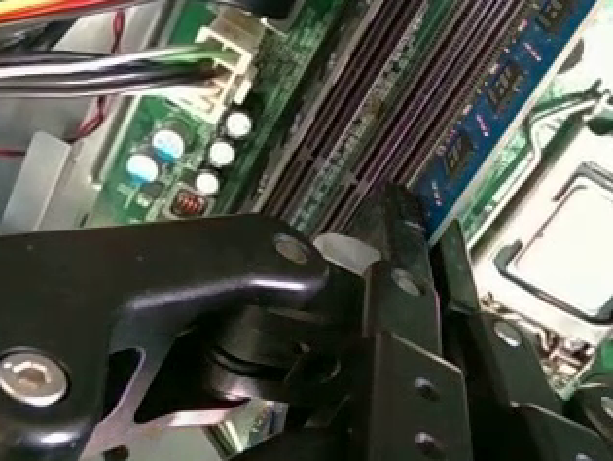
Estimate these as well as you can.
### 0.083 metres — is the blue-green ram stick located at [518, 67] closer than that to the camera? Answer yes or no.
no

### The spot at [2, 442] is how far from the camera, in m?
0.068

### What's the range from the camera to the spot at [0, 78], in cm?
14.0

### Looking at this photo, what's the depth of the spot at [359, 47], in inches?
7.1

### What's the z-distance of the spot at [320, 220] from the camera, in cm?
20.1

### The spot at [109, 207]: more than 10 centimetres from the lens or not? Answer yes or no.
yes

